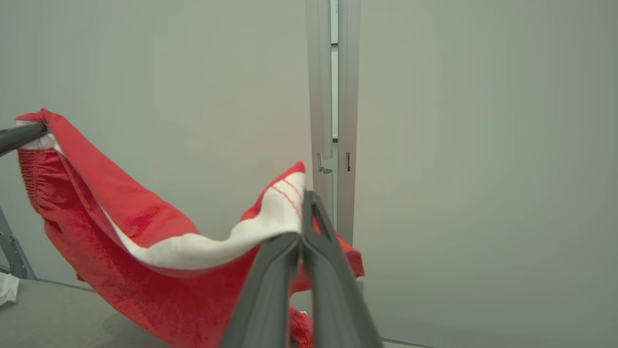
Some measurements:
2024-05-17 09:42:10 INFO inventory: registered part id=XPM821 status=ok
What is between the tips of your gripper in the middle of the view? Part of the red and white cloth
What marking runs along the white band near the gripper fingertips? Thin red stitching lines
Can you tell how far point (168, 109) is from the camera? Report lengths in centimetres. Leave out the unit. 52
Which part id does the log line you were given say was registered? XPM821
How far back from the lens is the metal post at (327, 90)? Report lengths in centimetres. Leave out the unit. 46
Estimate the camera's range to point (34, 54). Report lengths in centimetres. Leave out the unit. 54
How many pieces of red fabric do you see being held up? There is one piece of red fabric being held up.
Say the depth of point (257, 32). Report lengths in centimetres. Leave out the unit. 45
